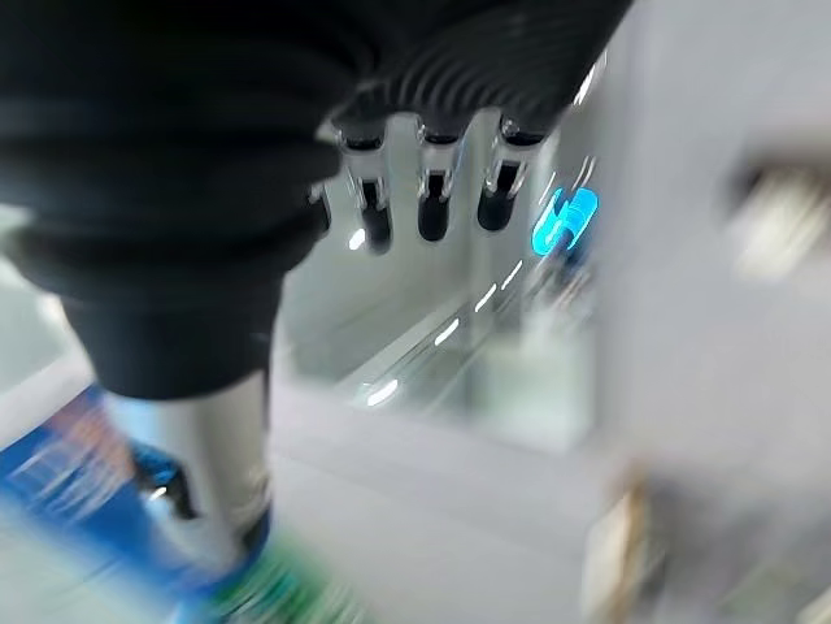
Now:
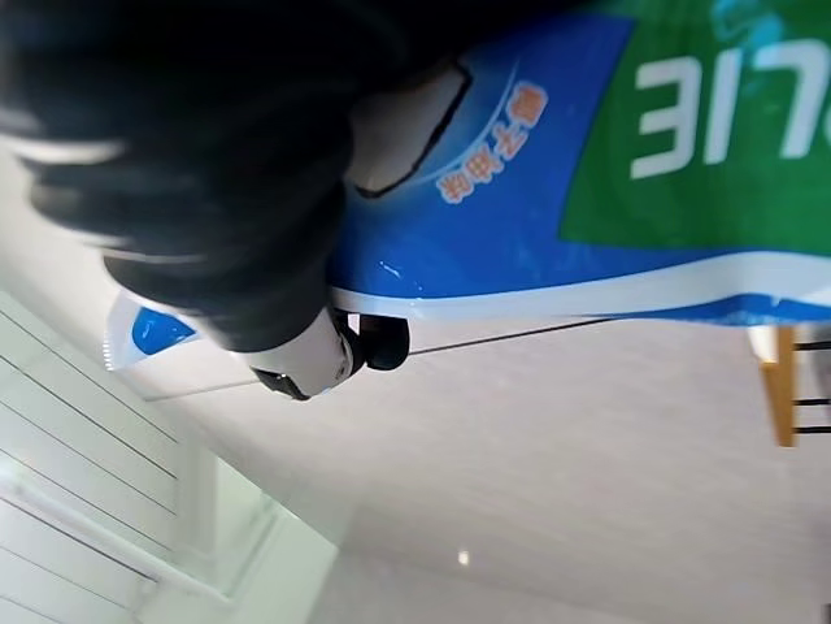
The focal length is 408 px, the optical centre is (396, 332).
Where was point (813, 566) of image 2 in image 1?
out of view
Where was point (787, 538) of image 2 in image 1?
out of view
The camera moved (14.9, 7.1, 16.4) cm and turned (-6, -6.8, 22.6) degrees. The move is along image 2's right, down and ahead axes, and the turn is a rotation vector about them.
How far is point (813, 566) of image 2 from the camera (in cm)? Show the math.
Same point in image 1: out of view, so can't triangulate
Depth ≈ 69.4 cm
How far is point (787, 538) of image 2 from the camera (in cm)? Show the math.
Same point in image 1: out of view, so can't triangulate
Depth ≈ 66.7 cm
